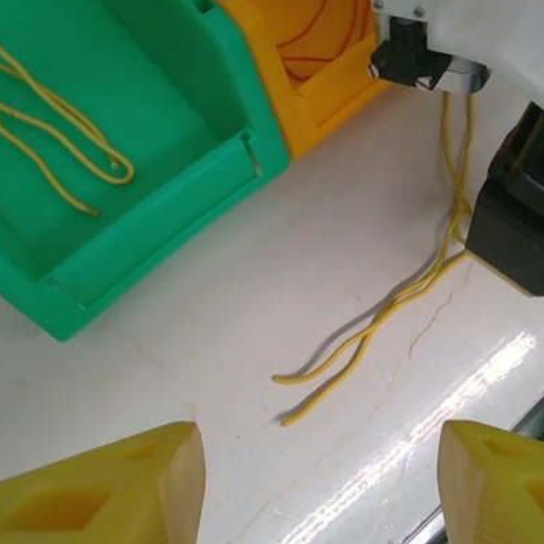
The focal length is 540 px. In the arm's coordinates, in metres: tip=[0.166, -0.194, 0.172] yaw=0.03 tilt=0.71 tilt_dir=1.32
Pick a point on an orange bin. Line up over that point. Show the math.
Orange bin: pixel (300, 10)
Going straight down, the gripper lands at: (239, 403)
Gap right in the image ≈ 0.028 m
Gap up in the image ≈ 0.201 m
Image right, in the arm's axes = (cos(yaw), sin(yaw)) = (cos(0.03), sin(0.03)) = (1.000, 0.030)
Image up, in the arm's axes = (-sin(yaw), cos(yaw)) = (-0.030, 1.000)
Move = gap right × image right + gap up × image up = 0.028 × (1.000, 0.030) + 0.201 × (-0.030, 1.000) = (0.022, 0.202) m
New position = tip + move = (0.166, -0.194) + (0.022, 0.202) = (0.188, 0.008) m
Length of the move = √(0.022² + 0.202²) = 0.203 m
Already lined up (within 0.02 m)? 0.203 ≥ 0.02, so no
